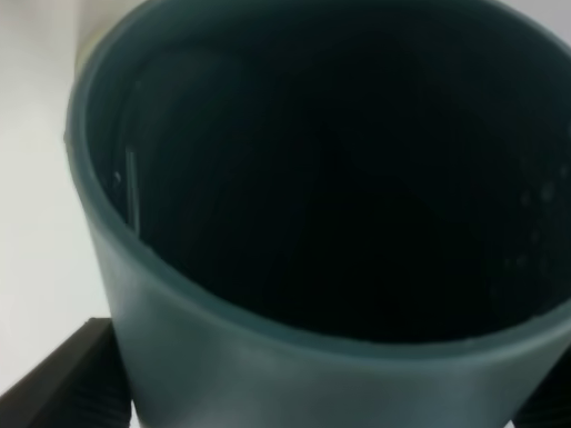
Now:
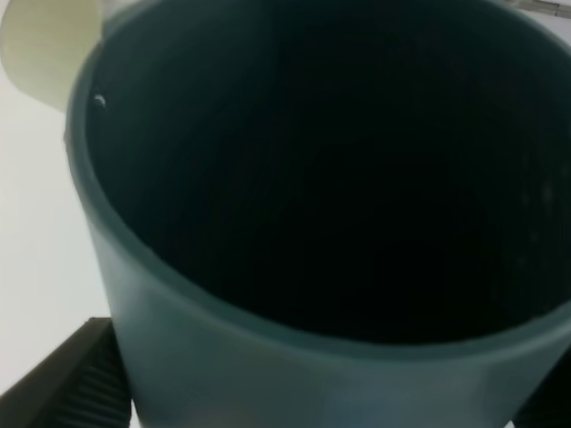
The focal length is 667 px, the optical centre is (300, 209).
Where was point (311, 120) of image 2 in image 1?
[327, 90]
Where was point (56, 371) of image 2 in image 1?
on the gripper
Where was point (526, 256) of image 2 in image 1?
moved
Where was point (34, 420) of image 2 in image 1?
on the gripper
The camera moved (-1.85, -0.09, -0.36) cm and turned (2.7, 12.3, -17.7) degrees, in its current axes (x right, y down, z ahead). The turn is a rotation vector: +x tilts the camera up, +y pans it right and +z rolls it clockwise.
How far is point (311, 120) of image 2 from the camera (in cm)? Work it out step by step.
In image 1: (327, 90)
Lens distortion: small
With the camera's turn undone = (327, 90) rotated by (-2.7, -12.3, 17.7) degrees = (216, 113)
Parallax in x = 216 − 311 = -95 px
Pixels from centre = 216 − 300 = -84 px
Depth = (focal length × move right − pixels from centre × move ahead) / parallax = (667 × (-1.85) − (-84) × (-0.36)) / (-95) = (-1233.95 − 30.24) / (-95) = -1264.19 / (-95) = 13.3 cm
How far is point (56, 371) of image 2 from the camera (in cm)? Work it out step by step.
In image 1: it moves with the camera, so can't triangulate
Depth ≈ 9.8 cm
